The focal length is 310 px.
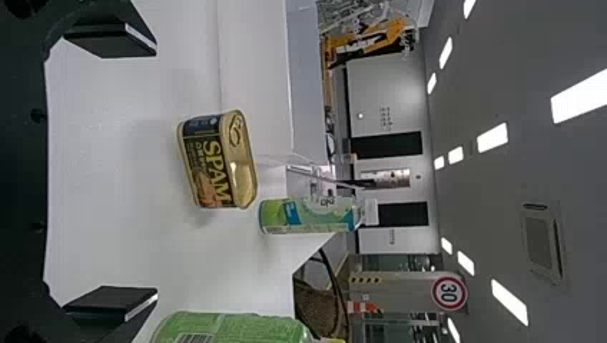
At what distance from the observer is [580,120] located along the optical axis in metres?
2.700

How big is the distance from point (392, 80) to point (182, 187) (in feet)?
26.033

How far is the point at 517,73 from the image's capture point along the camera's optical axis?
3.739m

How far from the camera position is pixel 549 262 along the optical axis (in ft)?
10.896

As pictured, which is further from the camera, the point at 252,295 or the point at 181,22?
the point at 252,295

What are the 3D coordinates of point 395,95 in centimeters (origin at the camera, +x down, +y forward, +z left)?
(-184.3, 760.7, -214.1)

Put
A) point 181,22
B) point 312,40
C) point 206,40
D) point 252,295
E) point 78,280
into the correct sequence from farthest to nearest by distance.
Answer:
point 312,40 → point 252,295 → point 206,40 → point 181,22 → point 78,280

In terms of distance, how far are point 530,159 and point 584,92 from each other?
1.146m

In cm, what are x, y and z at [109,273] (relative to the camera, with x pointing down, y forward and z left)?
(7.2, 21.3, 13.7)

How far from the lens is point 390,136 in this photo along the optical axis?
7.735 metres

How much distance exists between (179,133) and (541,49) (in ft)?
13.353

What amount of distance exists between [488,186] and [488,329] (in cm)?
241.6

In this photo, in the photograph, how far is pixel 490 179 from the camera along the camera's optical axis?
4.717 m

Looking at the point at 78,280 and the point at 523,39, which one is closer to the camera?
the point at 78,280

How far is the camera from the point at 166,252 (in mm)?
272

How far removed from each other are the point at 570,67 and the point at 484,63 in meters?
1.991

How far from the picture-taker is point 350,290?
7.258 meters

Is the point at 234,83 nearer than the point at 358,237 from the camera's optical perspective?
Yes

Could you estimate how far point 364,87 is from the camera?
7780 mm

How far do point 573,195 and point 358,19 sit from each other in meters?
3.495

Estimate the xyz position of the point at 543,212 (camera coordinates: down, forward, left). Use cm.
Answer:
(46.1, 335.5, -255.7)

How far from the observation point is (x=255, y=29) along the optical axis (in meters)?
0.385

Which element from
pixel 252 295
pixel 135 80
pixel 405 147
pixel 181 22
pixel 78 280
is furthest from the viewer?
pixel 405 147
